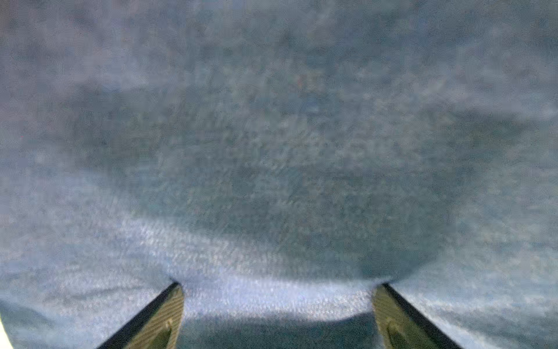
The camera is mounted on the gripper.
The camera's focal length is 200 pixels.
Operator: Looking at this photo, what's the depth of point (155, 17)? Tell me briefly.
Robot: From where the picture was taken, point (155, 17) is about 0.066m away.
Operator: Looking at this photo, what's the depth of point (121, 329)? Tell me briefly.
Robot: From where the picture was taken, point (121, 329) is about 0.065m away.
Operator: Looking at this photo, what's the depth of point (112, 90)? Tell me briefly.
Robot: From where the picture was taken, point (112, 90) is about 0.076m away.
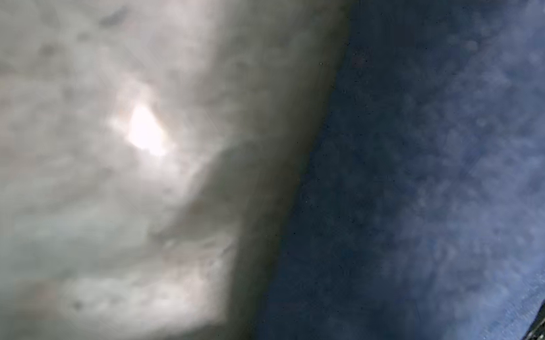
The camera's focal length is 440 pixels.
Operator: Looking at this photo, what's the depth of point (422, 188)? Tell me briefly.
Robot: From where the picture was taken, point (422, 188) is about 0.058m away.
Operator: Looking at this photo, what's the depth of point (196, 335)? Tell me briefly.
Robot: From where the picture was taken, point (196, 335) is about 0.086m away.
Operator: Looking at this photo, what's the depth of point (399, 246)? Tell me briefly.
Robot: From where the picture was taken, point (399, 246) is about 0.064m away.
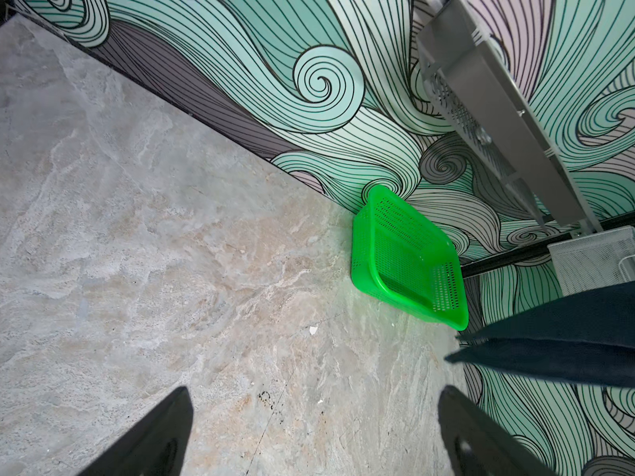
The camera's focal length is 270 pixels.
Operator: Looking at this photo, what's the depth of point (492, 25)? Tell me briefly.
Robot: From where the picture was taken, point (492, 25) is about 0.393m away.
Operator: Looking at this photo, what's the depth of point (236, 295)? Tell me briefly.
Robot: From where the picture was taken, point (236, 295) is about 0.433m away.
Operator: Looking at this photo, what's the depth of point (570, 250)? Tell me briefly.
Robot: From where the picture was taken, point (570, 250) is about 0.682m away.
